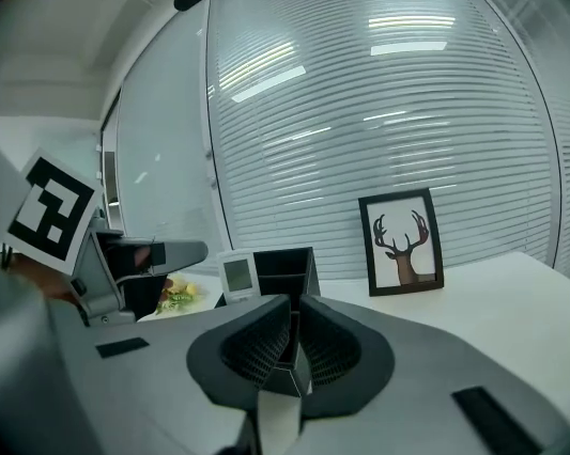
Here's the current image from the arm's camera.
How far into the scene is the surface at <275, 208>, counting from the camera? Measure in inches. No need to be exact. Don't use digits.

seventeen inches

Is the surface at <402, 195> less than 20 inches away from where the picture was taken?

yes

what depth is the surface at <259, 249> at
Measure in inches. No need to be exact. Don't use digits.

nineteen inches

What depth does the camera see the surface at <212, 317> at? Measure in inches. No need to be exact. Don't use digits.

three inches

